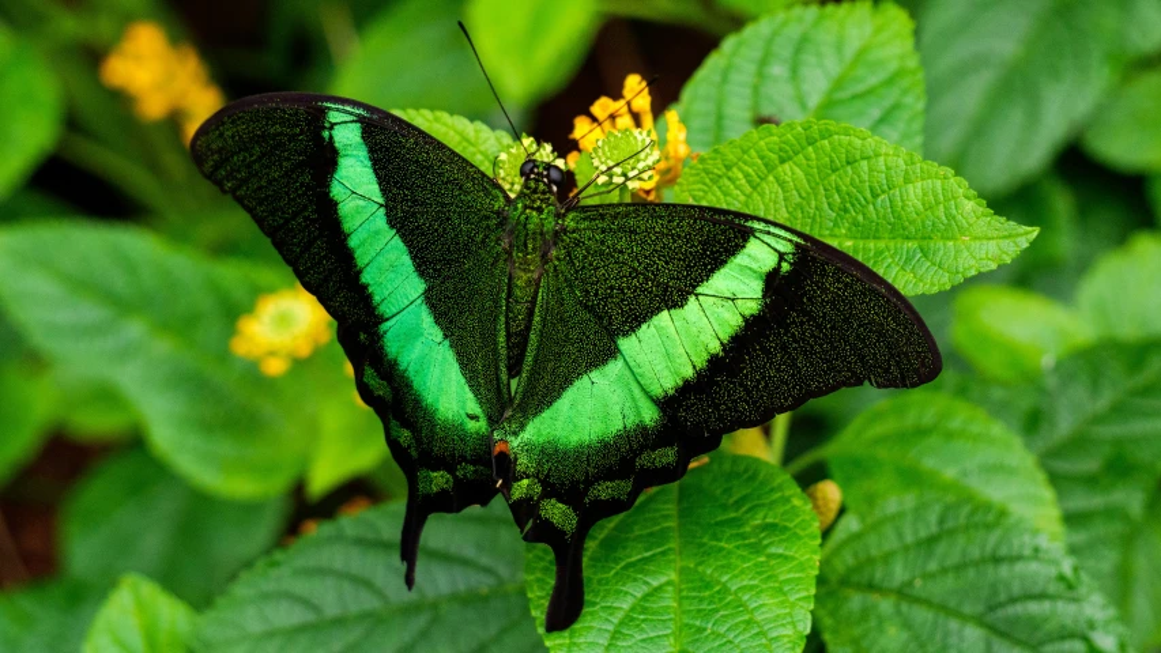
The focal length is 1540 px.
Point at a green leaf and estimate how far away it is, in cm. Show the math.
Location: (858, 200)
Edges: (700, 157), (1024, 246)
Span in pixels = sqrt((1024 - 700)^2 + (246 - 157)^2) = 336 px
Actual span: about 3.9 cm
Distance = focal length * actual span / span in pixels = 1540 * 3.9 / 336 = 17.9 cm
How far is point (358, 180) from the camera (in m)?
0.19
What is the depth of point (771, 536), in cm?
18.3
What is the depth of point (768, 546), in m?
0.18
